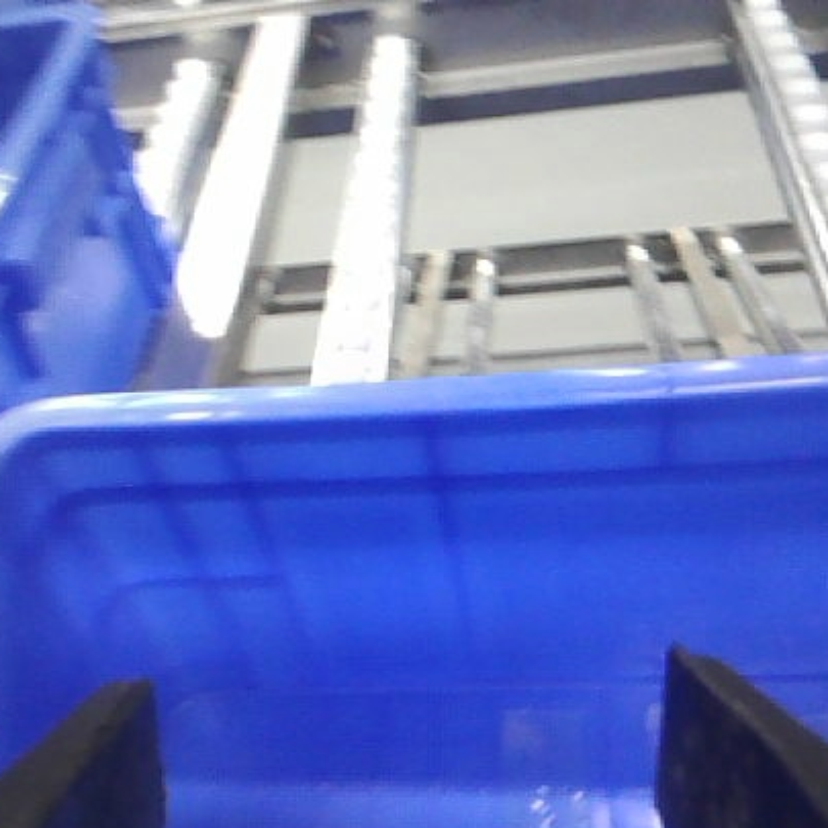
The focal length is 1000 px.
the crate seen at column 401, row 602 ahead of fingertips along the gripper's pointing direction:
9.1 inches.
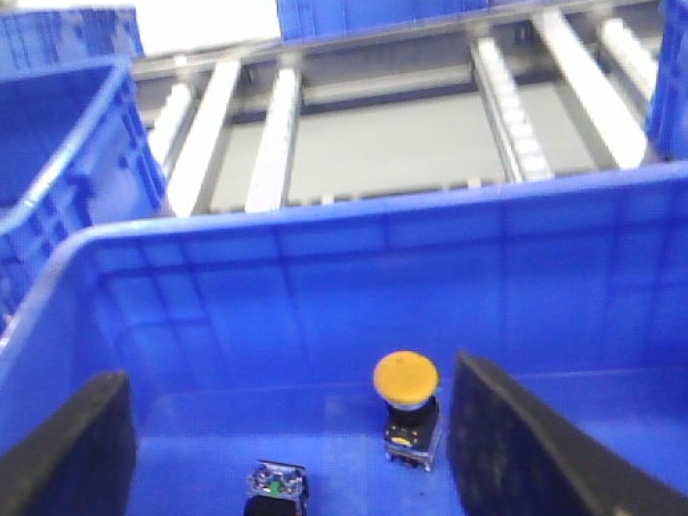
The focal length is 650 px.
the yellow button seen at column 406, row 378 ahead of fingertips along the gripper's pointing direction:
9.7 inches.
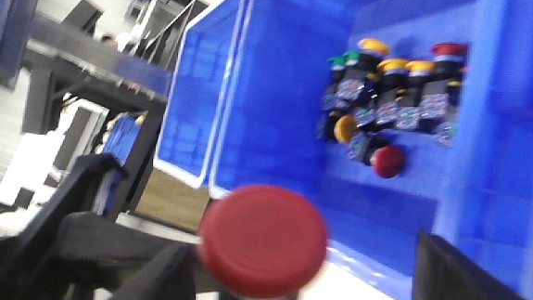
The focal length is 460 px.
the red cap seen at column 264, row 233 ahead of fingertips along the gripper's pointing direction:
0.6 inches.
